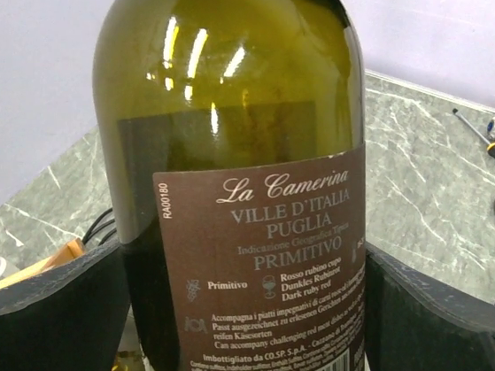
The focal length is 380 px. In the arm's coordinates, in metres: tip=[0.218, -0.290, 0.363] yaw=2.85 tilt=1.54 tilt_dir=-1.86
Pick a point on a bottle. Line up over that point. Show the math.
Bottle: pixel (229, 73)
Where the gripper would land: (242, 244)
Offset right in the picture: about 0.008 m (measured parallel to the ground, though from here the point appears left of the landing spot)
Offset up in the picture: about -0.005 m (measured parallel to the ground, though from here the point appears above the landing spot)
Picture right, in the arm's axes = (cos(yaw), sin(yaw)) = (cos(2.85), sin(2.85)) = (-0.958, 0.287)
Picture up, in the arm's axes = (-sin(yaw), cos(yaw)) = (-0.287, -0.958)
Move = offset right * picture right + offset up * picture up = 0.008 * (-0.958, 0.287) + (-0.005) * (-0.287, -0.958) = (-0.006, 0.007) m
Target = tip + move = (0.218, -0.290) + (-0.006, 0.007) = (0.212, -0.283) m
Distance to move = sqrt((-0.006)^2 + 0.007^2) = 0.009 m
Lined up before moving (within 0.02 m)? 0.009 < 0.02, so yes
